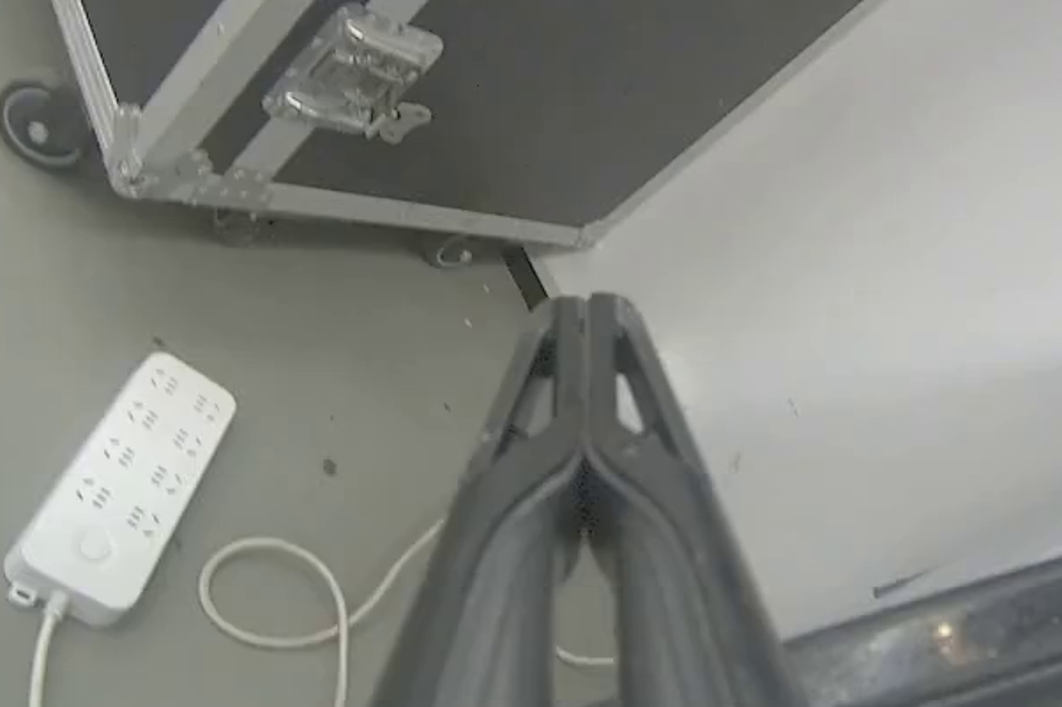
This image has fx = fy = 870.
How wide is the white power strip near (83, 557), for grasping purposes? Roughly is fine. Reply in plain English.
The white power strip near (83, 557) measures 10 cm across.

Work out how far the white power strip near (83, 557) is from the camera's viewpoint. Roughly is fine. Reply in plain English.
The z-distance from the camera to the white power strip near (83, 557) is 65 cm.

